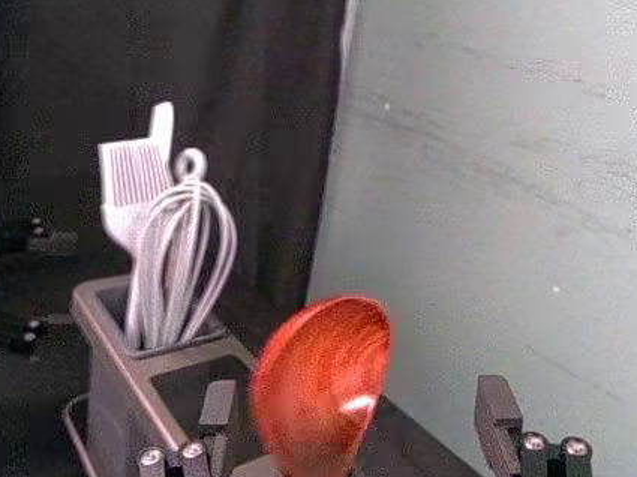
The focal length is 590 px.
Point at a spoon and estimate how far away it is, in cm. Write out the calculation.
Location: (319, 377)
Edges: (284, 476), (348, 295)
Span in pixels = sqrt((348 - 284)^2 + (476 - 295)^2) = 192 px
True span ≈ 6.7 cm
Distance from the camera = focal length * true span / span in pixels = 590 * 6.7 / 192 = 20.6 cm
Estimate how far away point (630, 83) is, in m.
0.627
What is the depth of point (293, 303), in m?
1.026
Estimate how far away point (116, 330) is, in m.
0.286
